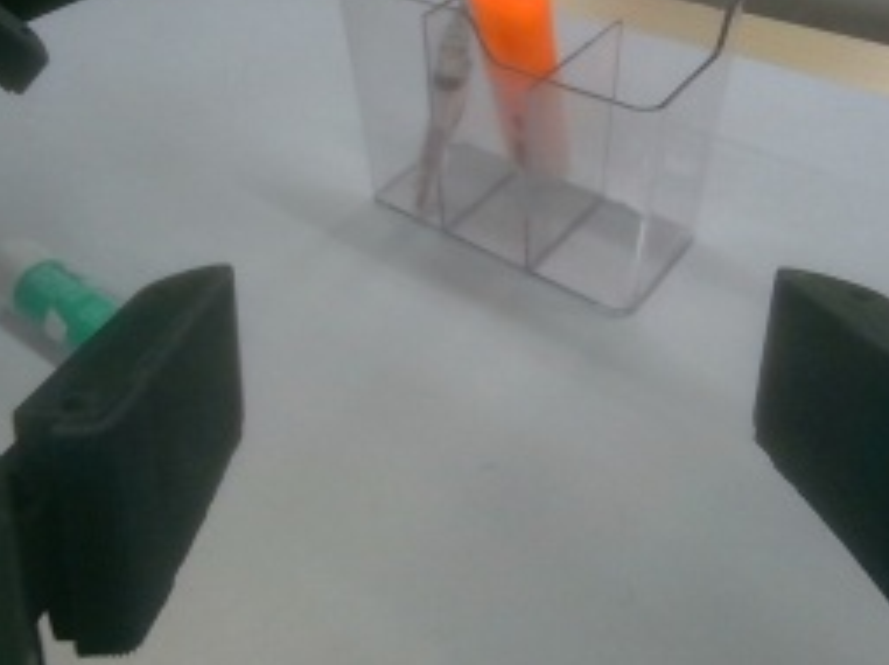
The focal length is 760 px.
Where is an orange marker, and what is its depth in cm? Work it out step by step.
Position in the image: (516, 40)
Edge pixels: (490, 74), (556, 66)
Size in the image = √((556 - 490)² + (74 - 66)²) = 66 px
Actual size ≈ 2.2 cm
Depth = focal length × actual size / size in the image = 760 × 2.2 / 66 = 25.3 cm
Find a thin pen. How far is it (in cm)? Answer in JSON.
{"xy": [449, 85], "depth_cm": 26.1}
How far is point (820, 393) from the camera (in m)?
0.09
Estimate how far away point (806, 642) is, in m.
0.19
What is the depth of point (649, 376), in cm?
25.5
